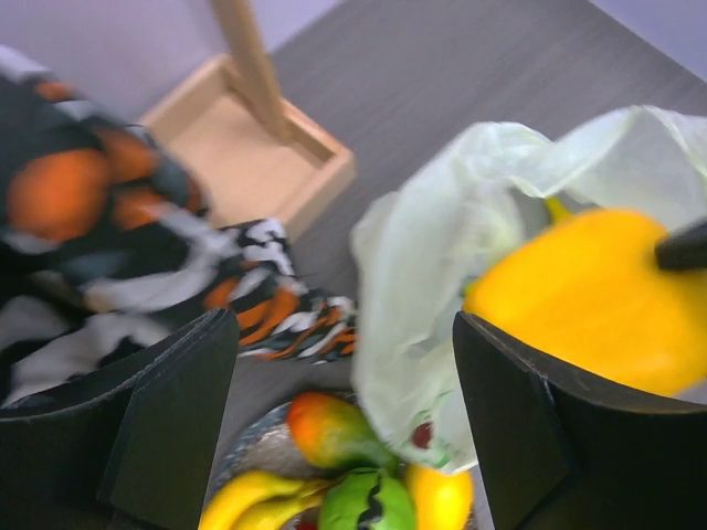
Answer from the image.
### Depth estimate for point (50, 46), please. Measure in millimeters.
It's about 425 mm away.

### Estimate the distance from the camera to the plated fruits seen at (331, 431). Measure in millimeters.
I'd estimate 405 mm.

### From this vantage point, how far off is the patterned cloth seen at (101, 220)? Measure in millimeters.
102 mm from the camera.

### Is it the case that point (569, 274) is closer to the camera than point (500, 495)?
No

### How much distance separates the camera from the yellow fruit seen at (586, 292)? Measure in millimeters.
142 mm from the camera.

